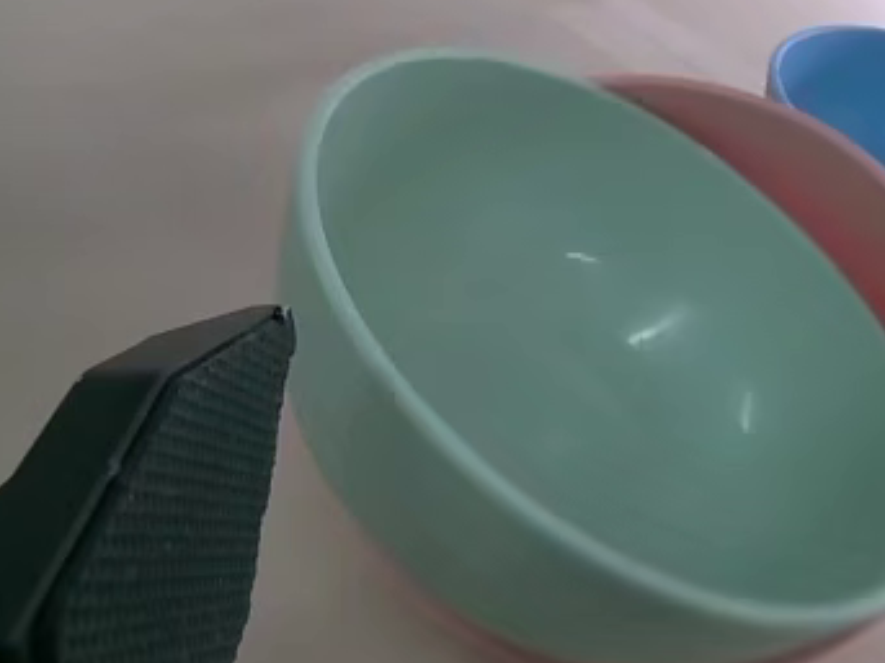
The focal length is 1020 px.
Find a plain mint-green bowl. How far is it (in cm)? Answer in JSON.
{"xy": [592, 388], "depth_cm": 23.6}
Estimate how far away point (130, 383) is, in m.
0.08
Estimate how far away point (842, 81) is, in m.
0.36
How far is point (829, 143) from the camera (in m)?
0.24
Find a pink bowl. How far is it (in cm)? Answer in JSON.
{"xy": [873, 228], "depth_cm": 24.0}
